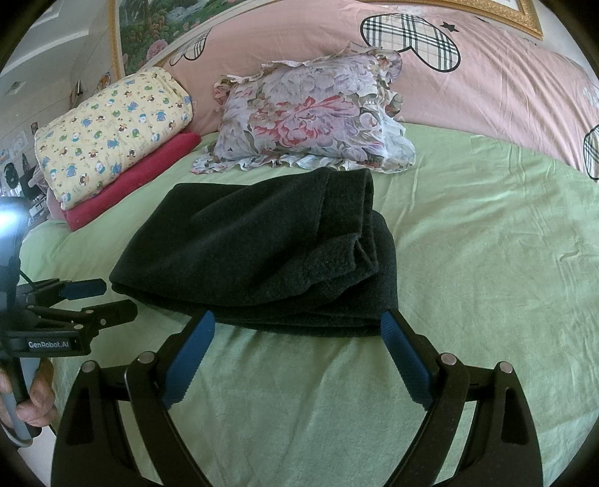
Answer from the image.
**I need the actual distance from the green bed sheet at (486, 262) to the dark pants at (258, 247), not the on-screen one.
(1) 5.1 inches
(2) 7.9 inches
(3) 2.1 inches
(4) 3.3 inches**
2

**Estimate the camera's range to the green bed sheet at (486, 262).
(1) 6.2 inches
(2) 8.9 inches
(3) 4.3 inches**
1

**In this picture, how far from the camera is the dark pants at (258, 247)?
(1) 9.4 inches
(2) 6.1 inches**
2

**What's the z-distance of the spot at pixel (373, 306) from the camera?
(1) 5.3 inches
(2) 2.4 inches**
1

